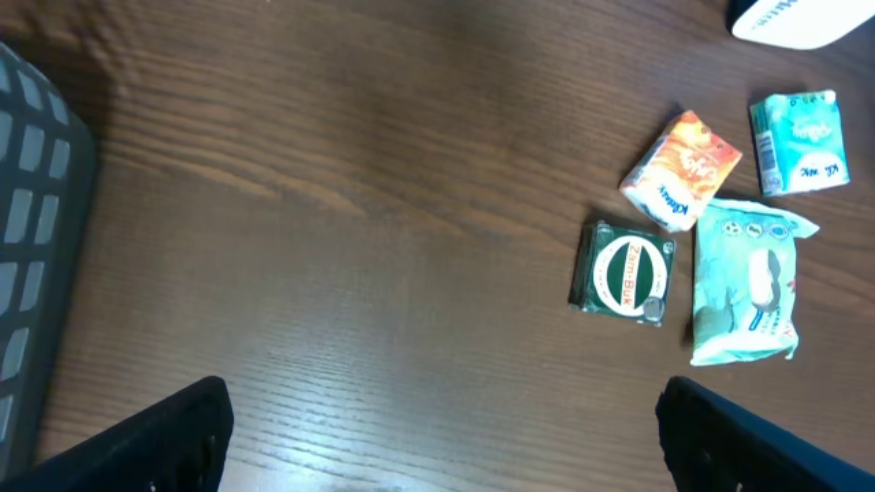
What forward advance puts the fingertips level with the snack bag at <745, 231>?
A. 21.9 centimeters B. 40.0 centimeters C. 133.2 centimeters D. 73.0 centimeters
A
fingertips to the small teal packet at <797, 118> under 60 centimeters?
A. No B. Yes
B
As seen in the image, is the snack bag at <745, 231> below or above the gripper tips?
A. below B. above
B
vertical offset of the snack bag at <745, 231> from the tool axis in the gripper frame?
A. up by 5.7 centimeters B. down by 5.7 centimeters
B
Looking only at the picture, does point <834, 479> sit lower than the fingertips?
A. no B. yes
B
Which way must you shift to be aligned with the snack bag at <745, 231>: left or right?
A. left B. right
B
